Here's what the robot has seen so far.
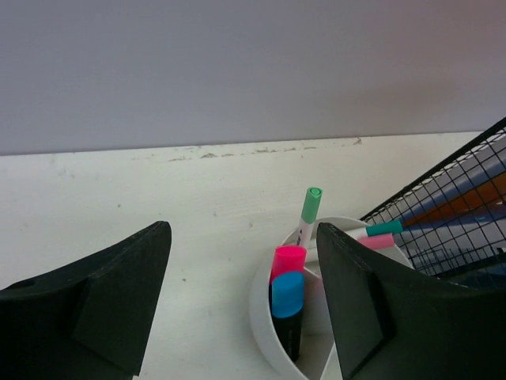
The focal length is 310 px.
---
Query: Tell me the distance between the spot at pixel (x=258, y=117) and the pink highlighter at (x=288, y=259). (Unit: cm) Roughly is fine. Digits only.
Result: 20
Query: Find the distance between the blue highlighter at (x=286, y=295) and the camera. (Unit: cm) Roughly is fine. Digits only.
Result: 23
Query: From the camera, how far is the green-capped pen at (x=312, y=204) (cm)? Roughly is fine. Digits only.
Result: 25
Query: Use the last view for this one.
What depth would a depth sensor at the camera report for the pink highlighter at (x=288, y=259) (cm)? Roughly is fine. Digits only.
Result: 24
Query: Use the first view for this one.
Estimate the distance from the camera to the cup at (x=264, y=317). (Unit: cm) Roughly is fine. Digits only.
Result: 24
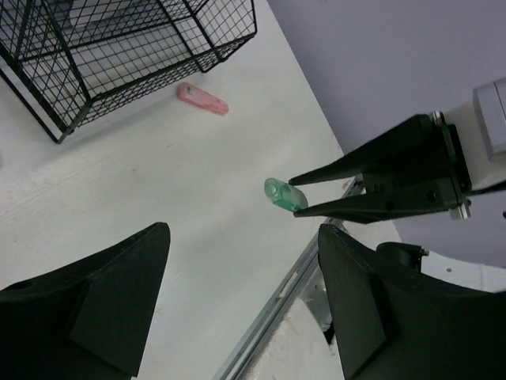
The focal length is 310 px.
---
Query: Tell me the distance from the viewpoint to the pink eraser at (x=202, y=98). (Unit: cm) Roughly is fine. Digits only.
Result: 45
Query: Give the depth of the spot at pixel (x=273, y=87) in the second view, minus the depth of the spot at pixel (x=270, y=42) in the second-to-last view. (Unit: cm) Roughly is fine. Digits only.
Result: 31
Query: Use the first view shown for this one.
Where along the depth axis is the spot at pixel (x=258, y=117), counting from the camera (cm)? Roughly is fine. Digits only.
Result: 38
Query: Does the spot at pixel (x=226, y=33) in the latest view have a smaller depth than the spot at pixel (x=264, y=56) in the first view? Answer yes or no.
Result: no
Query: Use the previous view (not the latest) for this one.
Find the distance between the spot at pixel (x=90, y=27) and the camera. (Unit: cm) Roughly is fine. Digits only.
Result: 23
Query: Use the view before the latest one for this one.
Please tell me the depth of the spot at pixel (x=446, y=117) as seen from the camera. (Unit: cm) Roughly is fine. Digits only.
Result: 49
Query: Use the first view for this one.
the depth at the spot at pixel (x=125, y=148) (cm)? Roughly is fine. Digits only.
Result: 37
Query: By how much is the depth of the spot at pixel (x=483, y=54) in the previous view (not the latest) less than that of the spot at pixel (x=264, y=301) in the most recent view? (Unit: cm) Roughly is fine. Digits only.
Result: 10
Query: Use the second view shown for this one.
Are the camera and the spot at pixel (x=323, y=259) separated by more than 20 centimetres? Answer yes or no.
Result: no
